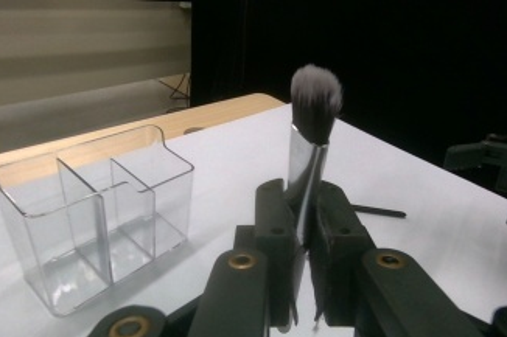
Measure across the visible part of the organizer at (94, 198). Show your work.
Actual span ≈ 11.1 cm
Edges: (80, 144), (127, 275)
Apparent span = √((127 − 80)² + (275 − 144)²) = 139 px
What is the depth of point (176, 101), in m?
2.063
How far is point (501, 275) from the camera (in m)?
0.375
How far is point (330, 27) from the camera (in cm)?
114.9
